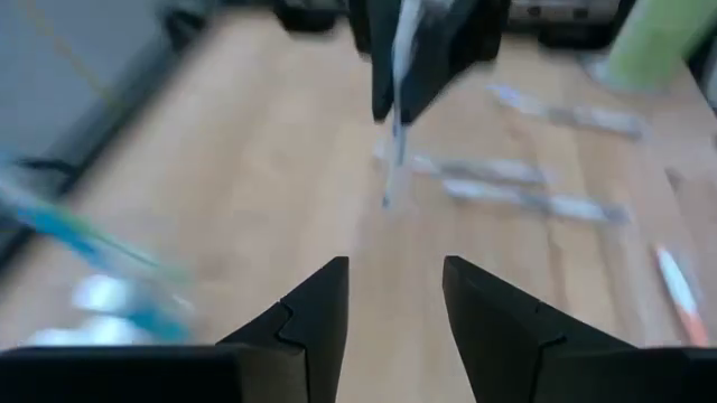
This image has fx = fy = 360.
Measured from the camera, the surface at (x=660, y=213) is 36.9 centimeters away.
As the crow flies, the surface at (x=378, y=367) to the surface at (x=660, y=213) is 32.9 centimeters.
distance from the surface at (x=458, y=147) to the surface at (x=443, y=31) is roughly 28.8 centimeters
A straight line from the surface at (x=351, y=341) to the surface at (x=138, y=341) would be 15.2 centimeters long.
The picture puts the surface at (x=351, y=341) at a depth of 29.5 centimeters.
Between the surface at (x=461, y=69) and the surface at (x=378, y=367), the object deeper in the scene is the surface at (x=378, y=367).
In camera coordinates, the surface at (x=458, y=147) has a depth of 42.4 centimeters.
